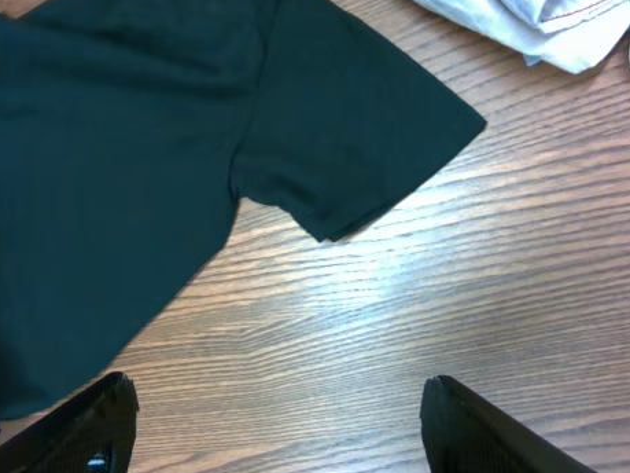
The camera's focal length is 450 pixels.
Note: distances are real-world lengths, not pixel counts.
Tell me how far it is between the spot at pixel column 161, row 244 and the spot at pixel column 98, row 410.
=> Close to 304 millimetres.
So how far away from us is the spot at pixel column 192, row 289 in this picture?
=> The camera is 357 millimetres from the spot at pixel column 192, row 289.
How far is the spot at pixel column 386, row 297 from the spot at pixel column 246, row 464?
=> 170 millimetres or so.
In this picture, how far from the camera is the spot at pixel column 400, row 90?
=> Depth: 319 millimetres.
Roughly how far is the spot at pixel column 400, row 90 from the spot at pixel column 372, row 349 in the actual scene?
=> Just about 184 millimetres.
Estimate the distance from the camera to the spot at pixel column 246, row 464.
=> Its depth is about 342 millimetres.
Tell me the distance between the camera and the spot at pixel column 161, row 244.
=> The spot at pixel column 161, row 244 sits about 362 millimetres away.
Camera-to-spot at pixel column 386, row 297 range?
=> Depth: 320 millimetres.
